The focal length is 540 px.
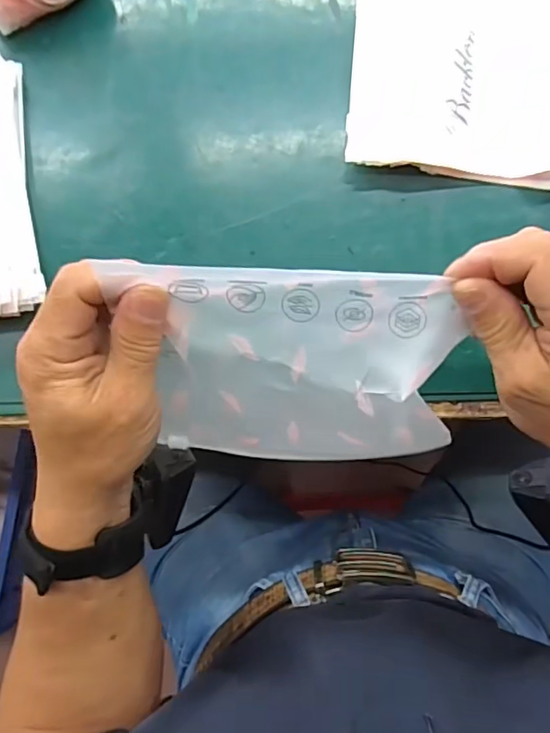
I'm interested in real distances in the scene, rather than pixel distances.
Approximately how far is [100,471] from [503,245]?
218 mm

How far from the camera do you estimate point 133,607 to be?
13.06 inches

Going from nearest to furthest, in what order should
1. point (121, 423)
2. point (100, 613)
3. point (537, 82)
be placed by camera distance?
point (121, 423) → point (100, 613) → point (537, 82)

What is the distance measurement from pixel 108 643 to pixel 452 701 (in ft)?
0.653

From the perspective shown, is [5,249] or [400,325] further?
[5,249]

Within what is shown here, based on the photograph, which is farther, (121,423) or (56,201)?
(56,201)

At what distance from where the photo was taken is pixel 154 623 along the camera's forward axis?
349mm

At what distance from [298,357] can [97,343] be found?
0.100 meters

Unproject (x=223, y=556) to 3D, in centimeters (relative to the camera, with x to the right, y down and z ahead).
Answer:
(-5.1, 19.2, 53.7)

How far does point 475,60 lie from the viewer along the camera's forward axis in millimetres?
396

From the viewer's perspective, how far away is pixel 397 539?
55.1cm

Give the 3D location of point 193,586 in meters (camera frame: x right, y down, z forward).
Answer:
(-0.082, 0.225, 0.542)

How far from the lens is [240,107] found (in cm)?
41.6

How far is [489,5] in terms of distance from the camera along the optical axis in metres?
0.401

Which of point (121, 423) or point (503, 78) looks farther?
point (503, 78)

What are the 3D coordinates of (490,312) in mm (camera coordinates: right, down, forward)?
(103, -25, 255)

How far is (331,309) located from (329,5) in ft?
0.926

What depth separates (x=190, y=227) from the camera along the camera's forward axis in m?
0.412

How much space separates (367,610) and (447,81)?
0.369m

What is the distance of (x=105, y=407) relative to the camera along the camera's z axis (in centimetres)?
26.5

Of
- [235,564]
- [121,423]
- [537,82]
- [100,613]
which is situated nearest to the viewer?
[121,423]

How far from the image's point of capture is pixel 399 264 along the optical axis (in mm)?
391

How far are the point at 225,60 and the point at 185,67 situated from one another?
0.030m
